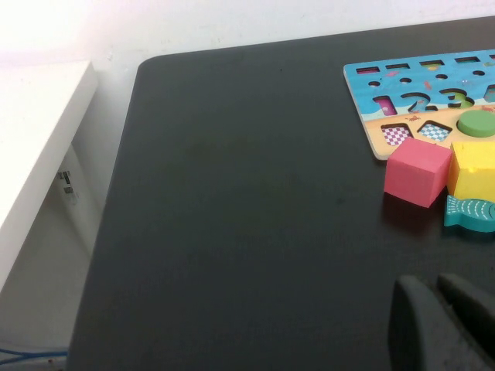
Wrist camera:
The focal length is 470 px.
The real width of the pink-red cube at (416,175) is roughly 50 millimeters.
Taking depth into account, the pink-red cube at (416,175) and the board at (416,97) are 169 millimeters apart.
